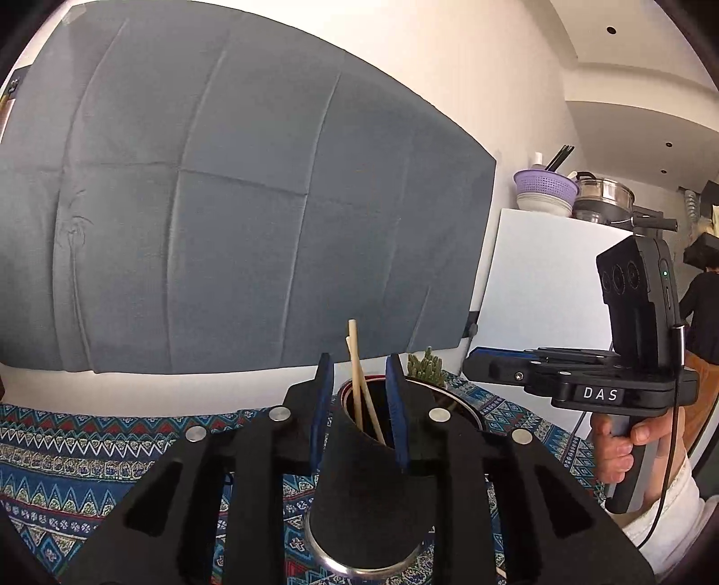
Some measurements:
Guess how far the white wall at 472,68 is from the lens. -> 56.8 cm
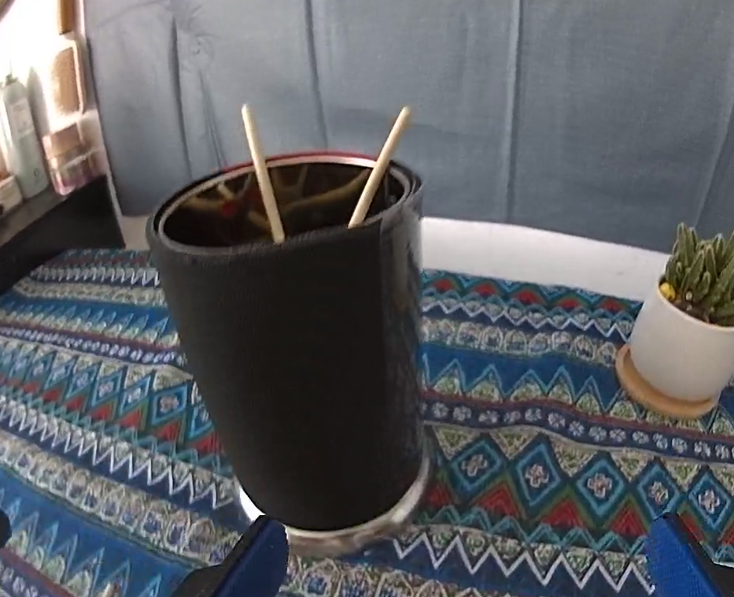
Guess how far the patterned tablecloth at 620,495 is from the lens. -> 22.3 cm
